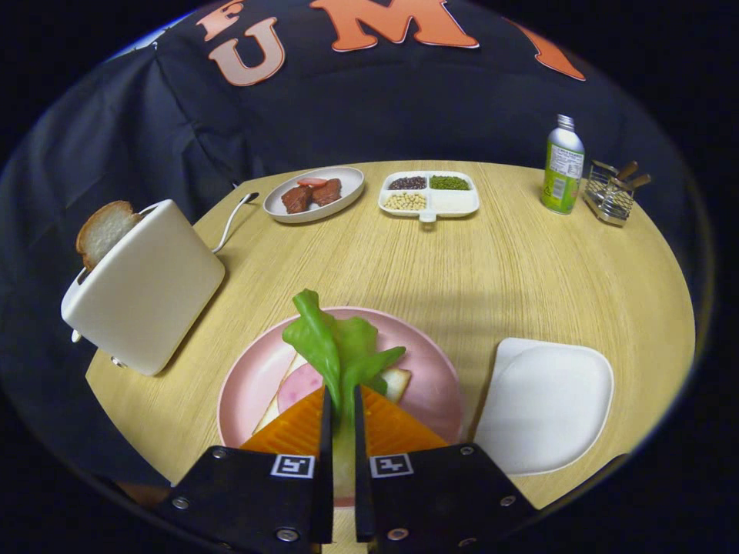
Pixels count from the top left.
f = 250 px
Input: Find out if the point at [257, 156] is farther than 64 centimeters from the camera
Output: yes
Input: Of the point at [444, 308] and the point at [259, 205], which one is farther from the camera?
Output: point at [259, 205]
Input: From where this photo was taken, how far away is the bread at [396, 382] in centimetres? Digits only.
Output: 18.2
Input: Next, the distance between the toaster at [146, 288] and the bread at [396, 382]. Use centimetres. Digits only.
Output: 28.2
Input: Could you estimate how far the point at [556, 233] is from the camera in centimetres? Digits only.
Output: 29.0
Input: Work out how far the toaster at [146, 288] is from the camera's viewpoint. Use centimetres. Digits only.
Output: 20.0
Input: What depth does the camera see the point at [156, 161] at in centimetres? Digits only.
Output: 58.3
Input: How far off is the point at [498, 345] from whoever took this picture in centimetres? Digits only.
Output: 20.7
